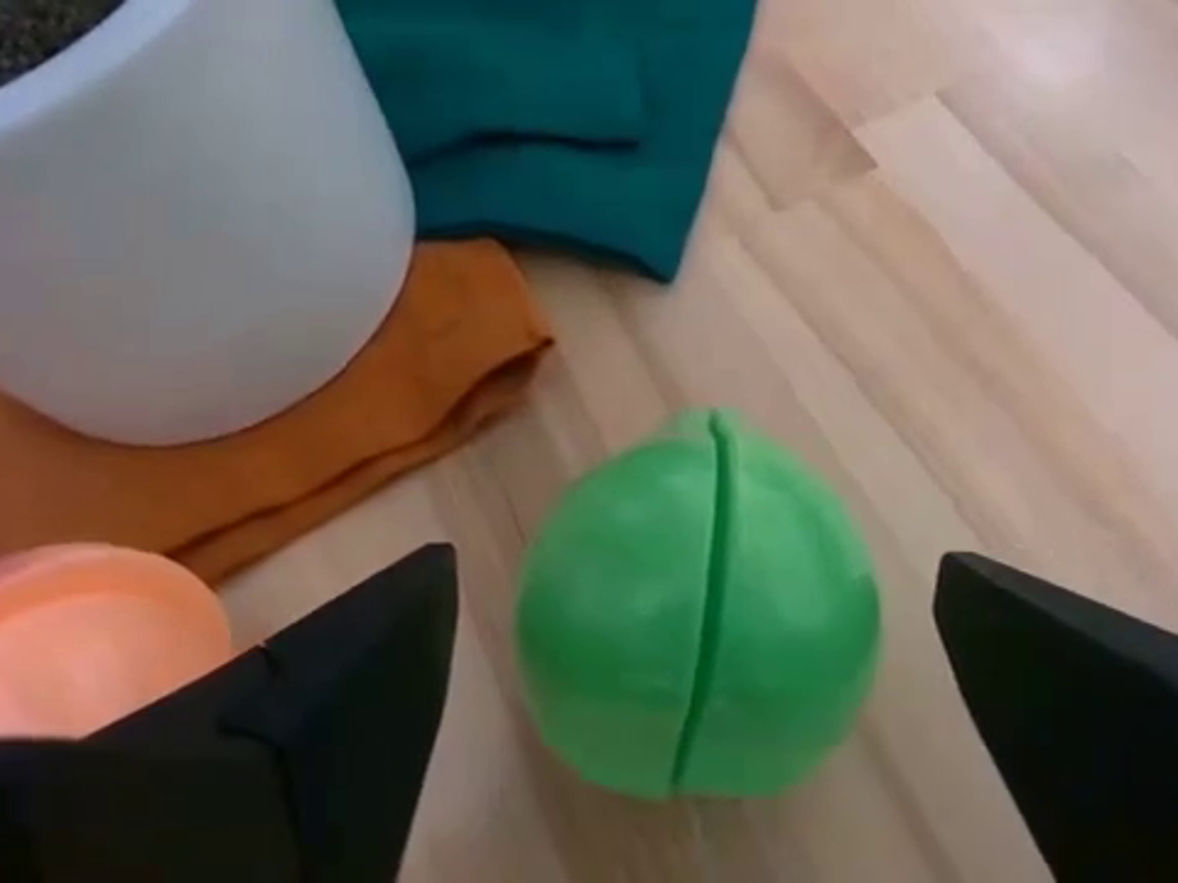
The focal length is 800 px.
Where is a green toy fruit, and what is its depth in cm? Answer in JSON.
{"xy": [693, 641], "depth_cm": 8.9}
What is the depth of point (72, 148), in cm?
9.9
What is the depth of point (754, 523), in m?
0.093
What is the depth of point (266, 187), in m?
0.124
